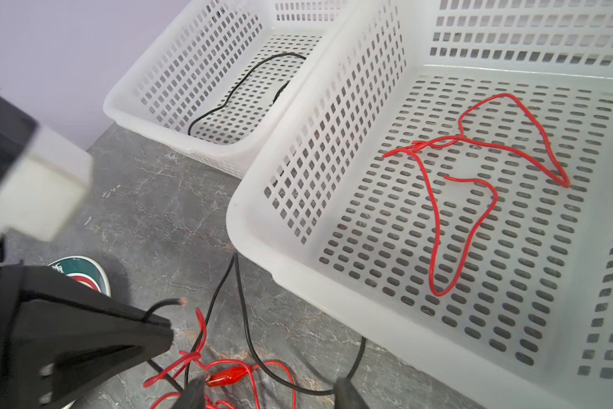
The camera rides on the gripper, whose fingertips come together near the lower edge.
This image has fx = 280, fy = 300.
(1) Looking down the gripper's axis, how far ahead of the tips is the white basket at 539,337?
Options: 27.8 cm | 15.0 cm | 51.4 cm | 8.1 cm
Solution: 8.1 cm
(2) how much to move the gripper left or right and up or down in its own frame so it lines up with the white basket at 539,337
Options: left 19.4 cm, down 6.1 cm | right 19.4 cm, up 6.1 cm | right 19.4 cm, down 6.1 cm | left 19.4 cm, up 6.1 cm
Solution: right 19.4 cm, down 6.1 cm
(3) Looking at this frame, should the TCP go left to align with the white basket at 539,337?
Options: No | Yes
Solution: No
